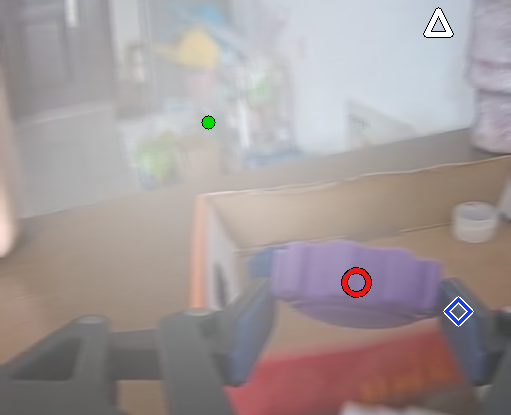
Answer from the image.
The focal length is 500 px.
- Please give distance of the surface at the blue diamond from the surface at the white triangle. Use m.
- My estimate is 1.20 meters.
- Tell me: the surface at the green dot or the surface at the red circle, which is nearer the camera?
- The surface at the red circle is nearer the lens.
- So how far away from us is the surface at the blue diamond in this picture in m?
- That's 0.11 meters.
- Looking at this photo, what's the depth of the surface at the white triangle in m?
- 1.13 meters from the camera.
